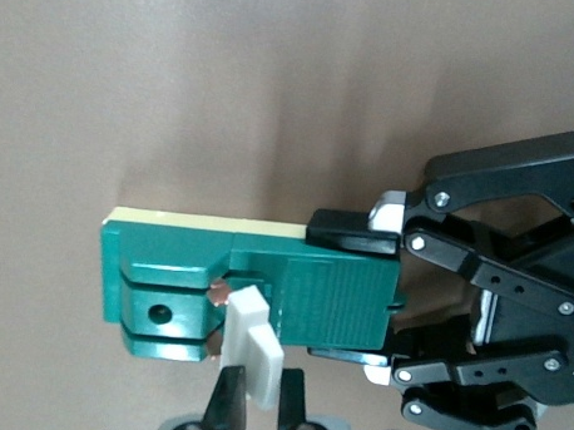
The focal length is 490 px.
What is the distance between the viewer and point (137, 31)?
0.608 feet

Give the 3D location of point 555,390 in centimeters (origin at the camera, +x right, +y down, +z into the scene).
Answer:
(10.7, 7.0, 18.8)

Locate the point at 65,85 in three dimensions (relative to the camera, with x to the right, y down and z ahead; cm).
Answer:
(-8.7, -5.1, 19.2)

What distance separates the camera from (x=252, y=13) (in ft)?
0.602

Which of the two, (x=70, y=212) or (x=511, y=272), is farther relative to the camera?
(x=70, y=212)

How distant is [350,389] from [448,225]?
109 mm

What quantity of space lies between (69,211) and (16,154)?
3.1 cm

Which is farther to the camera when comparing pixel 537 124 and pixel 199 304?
pixel 537 124

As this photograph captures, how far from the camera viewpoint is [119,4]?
18.2 cm

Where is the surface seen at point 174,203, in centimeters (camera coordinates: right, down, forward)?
(-4.8, -0.5, 20.9)

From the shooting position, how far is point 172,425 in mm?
130

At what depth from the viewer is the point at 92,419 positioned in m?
0.249

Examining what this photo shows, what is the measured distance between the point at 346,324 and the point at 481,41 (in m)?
0.124

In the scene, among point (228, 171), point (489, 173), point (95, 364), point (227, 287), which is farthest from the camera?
point (95, 364)

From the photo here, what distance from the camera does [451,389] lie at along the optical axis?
21.2cm

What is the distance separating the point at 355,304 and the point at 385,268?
0.019 m

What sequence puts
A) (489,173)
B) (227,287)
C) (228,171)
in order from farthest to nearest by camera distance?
(228,171), (227,287), (489,173)

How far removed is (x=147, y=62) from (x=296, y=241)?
0.091m

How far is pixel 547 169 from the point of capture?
0.158 meters

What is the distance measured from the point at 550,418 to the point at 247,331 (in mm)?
195

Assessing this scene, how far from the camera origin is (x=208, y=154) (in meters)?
0.202

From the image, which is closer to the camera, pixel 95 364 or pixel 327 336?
pixel 327 336

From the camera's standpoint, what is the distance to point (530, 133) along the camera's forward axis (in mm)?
201
